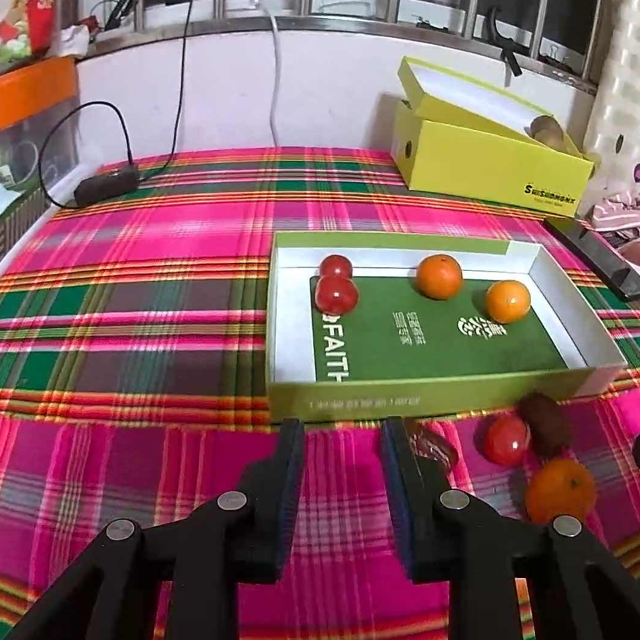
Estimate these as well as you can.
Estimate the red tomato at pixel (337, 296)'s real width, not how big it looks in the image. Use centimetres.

Probably around 3.1 cm.

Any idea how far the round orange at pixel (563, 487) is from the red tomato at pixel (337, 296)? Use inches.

I get 7.3 in.

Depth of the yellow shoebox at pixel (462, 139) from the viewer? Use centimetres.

Approximately 40.0 cm.

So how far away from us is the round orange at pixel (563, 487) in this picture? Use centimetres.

About 15.4 cm from the camera.

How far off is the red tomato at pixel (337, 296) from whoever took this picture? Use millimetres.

Roughly 255 mm.

